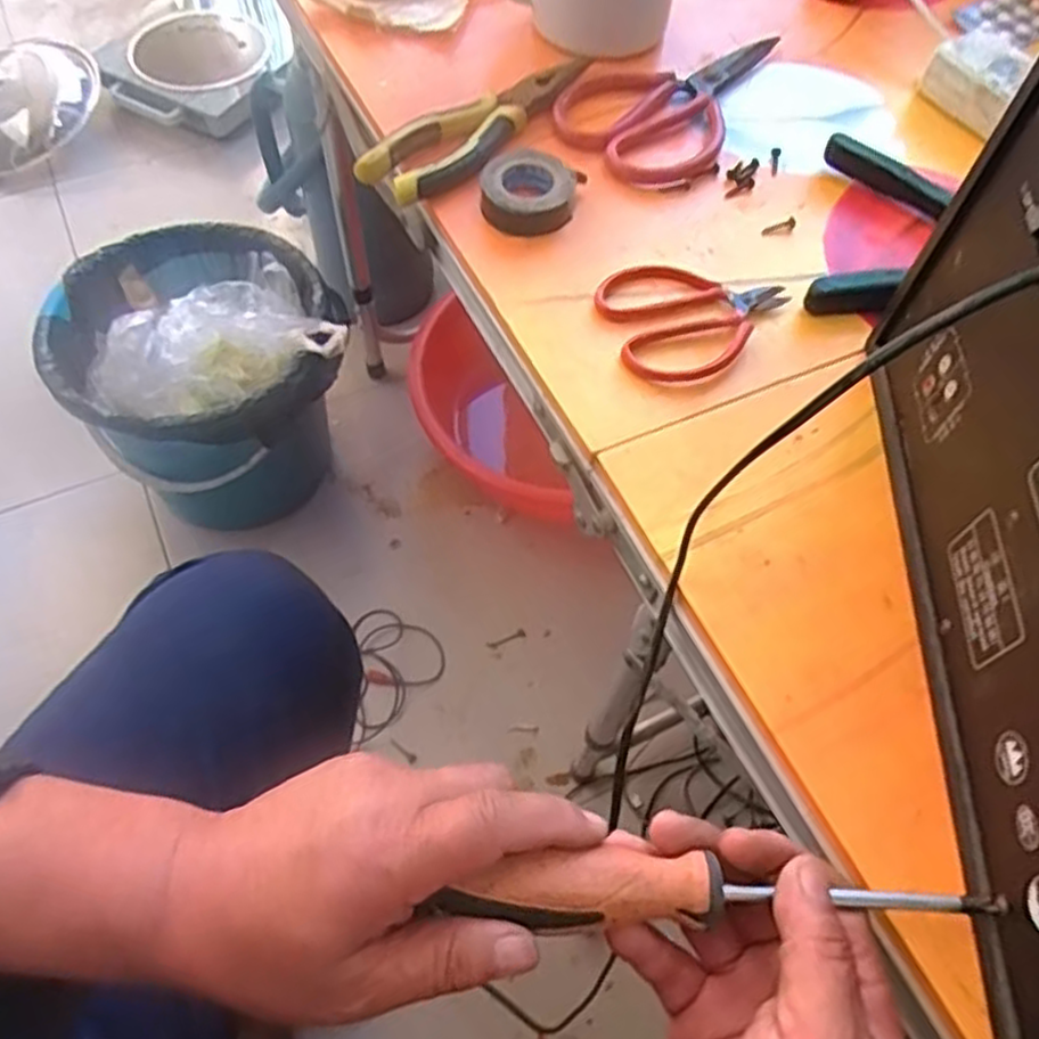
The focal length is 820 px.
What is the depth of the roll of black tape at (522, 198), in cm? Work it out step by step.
Opposite edges: (479, 185), (577, 185)
Real span across the view ≈ 5.7 cm
Span in the image = 577 - 479 = 98 px
Depth = focal length × real span / span in the image = 820 × 5.7 / 98 = 47.7 cm
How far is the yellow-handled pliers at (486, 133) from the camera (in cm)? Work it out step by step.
Opposite edges: (353, 166), (591, 63)
Real span across the view ≈ 16.2 cm
Span in the image = √((591 - 353)² + (166 - 63)²) = 259 px
Depth = focal length × real span / span in the image = 820 × 16.2 / 259 = 51.3 cm
